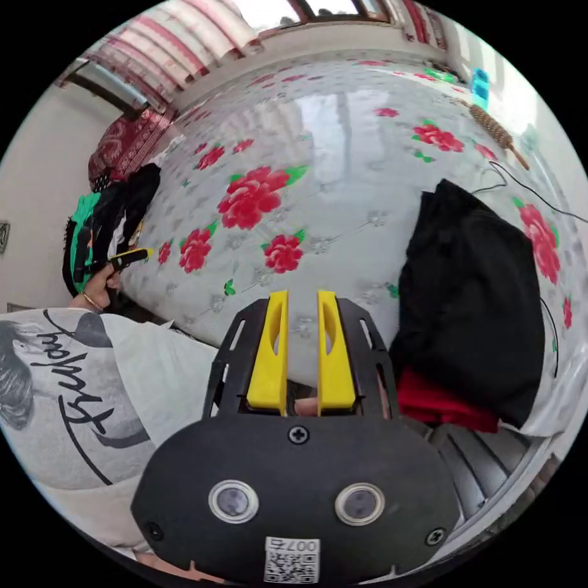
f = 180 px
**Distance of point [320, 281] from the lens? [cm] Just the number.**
32.7

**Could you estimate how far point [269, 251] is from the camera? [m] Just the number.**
0.377

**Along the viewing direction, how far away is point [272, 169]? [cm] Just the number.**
43.4

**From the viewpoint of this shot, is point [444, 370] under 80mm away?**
no

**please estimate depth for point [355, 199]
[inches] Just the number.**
13.2

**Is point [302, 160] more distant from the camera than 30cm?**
yes

